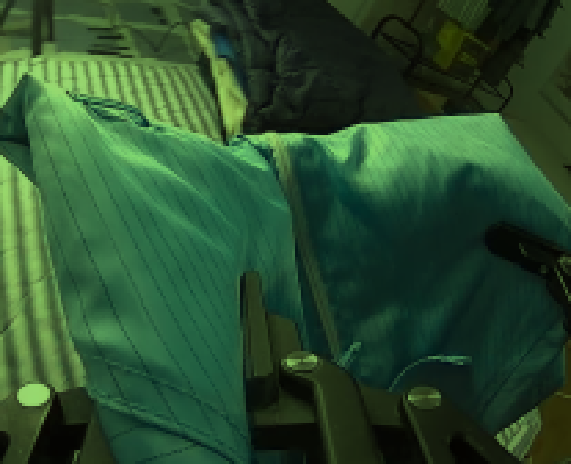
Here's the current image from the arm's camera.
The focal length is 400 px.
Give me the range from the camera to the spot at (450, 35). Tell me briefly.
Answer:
Approximately 199.9 cm.
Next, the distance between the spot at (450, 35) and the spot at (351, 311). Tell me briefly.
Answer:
About 234.0 cm, straight-line.
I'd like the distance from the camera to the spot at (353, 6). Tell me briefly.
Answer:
Maybe 203.1 cm.
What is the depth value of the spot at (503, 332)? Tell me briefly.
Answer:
Around 18.5 cm.
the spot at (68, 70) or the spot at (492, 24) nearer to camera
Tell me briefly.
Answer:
The spot at (68, 70), I think.
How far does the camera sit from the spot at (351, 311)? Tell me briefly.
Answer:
Around 20.6 cm.
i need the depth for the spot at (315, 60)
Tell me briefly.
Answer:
Looks like 49.0 cm.
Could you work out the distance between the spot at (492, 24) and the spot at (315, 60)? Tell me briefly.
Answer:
Just about 225.3 cm.
